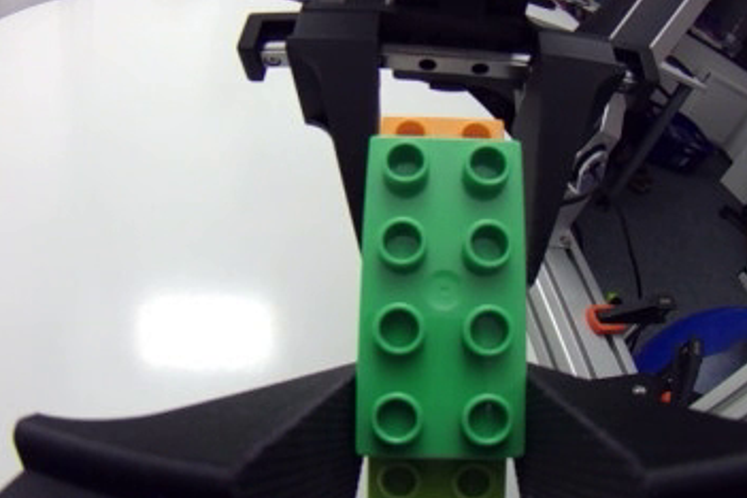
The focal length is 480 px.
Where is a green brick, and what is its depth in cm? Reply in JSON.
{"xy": [441, 309], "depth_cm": 9.2}
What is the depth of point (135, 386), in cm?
28.2
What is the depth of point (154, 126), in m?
0.459
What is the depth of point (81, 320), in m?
0.294
